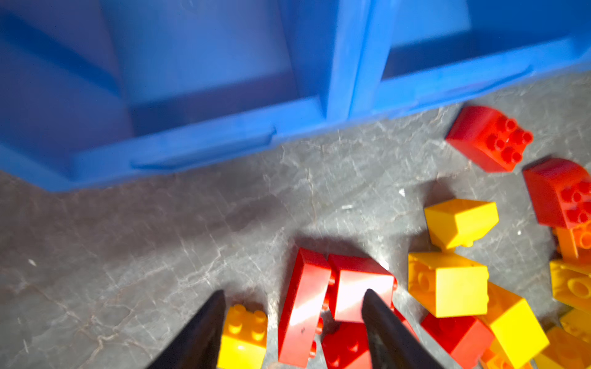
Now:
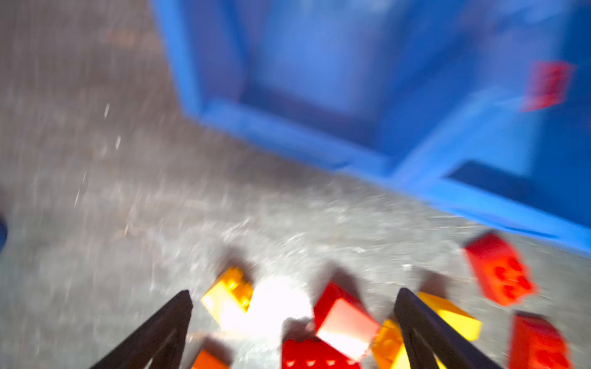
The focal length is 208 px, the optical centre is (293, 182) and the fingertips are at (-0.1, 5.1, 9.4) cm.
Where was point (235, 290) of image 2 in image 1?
[241, 332]
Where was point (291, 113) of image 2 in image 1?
[193, 112]
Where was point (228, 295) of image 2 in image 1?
[236, 343]
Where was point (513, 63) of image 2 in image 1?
out of view
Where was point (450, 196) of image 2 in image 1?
[403, 96]
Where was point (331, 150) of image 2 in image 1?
[250, 124]
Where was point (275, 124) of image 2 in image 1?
[173, 135]
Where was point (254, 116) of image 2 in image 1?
[141, 144]
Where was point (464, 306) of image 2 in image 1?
[474, 193]
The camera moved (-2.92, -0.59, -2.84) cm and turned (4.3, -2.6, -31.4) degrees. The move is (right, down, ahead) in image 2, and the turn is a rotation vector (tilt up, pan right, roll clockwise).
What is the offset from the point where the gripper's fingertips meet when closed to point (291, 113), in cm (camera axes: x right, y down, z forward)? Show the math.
Match in image 1: (193, 112)
Lens distortion: small
Corrected for the turn = (193, 112) rotated by (-4.3, 2.6, 31.4) degrees = (251, 92)
Shift in x = 251 - 291 = -40 px
Pixels from centre = 251 - 293 = -42 px
Depth = (focal length · move right - pixels from centre · move ahead) / shift = (208 · (-2.92) - (-42) · (-2.84)) / (-40) = (-607.36 - 119.28) / (-40) = -726.64 / (-40) = 18.2 cm
Right of the camera ≈ -0.1 cm
Down from the camera ≈ -5.6 cm
Offset = (right, down, depth) - fingertips = (-0.1, -5.6, 18.2) - (-0.1, 5.1, 9.4) = (0.0, -10.7, 8.8) cm
If I closed now, would that point be between the fingertips? no
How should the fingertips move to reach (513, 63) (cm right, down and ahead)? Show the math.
Match in image 1: out of view, so can't triangulate
Estimated depth ≈ 8.3 cm
Right of the camera ≈ 8.8 cm
Down from the camera ≈ -4.5 cm
Offset = (right, down, depth) - fingertips = (8.8, -4.5, 8.3) - (-0.1, 5.1, 9.4) = (8.9, -9.6, -1.1) cm
If I closed now, would that point be between the fingertips? no
